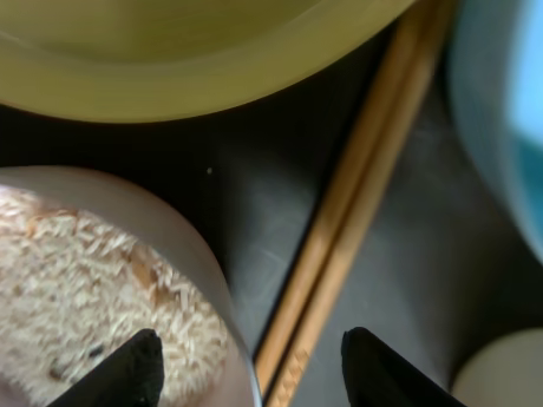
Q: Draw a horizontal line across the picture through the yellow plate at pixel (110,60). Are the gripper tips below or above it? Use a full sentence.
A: The gripper tips appear below the yellow plate at pixel (110,60) in the picture.
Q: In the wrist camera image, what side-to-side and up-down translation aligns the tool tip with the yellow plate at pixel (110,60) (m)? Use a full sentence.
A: Depth aside, aligning with the yellow plate needs a move of 0.036 meters to the left and 0.064 meters up.
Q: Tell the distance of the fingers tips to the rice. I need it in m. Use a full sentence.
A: From the end effector fingertips to the rice it is 0.066 meters.
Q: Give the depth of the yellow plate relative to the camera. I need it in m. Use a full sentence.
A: Along the camera's viewing axis, the yellow plate is 0.102 meters out.
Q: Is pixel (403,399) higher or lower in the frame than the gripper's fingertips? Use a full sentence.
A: In the frame, pixel (403,399) appears lower than the gripper's fingertips.
